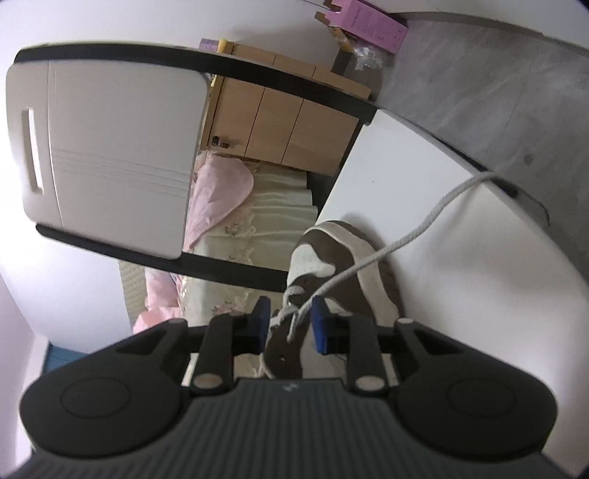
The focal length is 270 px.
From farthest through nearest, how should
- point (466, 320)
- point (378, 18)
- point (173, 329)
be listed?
point (378, 18), point (466, 320), point (173, 329)

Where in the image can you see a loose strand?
(423, 224)

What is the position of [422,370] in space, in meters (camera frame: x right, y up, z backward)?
(0.033, -0.033, -0.056)

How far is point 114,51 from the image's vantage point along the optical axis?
20.4 centimetres

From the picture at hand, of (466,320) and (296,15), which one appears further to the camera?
(296,15)

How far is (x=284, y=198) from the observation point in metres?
1.03

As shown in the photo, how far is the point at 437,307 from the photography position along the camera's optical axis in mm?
170

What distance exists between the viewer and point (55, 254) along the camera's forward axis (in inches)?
61.53

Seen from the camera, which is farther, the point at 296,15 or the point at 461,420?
the point at 296,15

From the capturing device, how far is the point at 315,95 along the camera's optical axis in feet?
0.88

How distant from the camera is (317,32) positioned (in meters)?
1.06

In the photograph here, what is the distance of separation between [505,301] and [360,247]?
134 millimetres

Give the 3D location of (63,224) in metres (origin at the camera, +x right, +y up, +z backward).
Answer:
(-0.390, 0.022, -0.358)

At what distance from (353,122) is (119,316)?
2.43m

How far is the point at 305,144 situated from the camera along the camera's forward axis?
3.285ft

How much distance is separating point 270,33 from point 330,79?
1.674 feet

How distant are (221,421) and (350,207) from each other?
0.28 m

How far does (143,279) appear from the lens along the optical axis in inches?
66.83
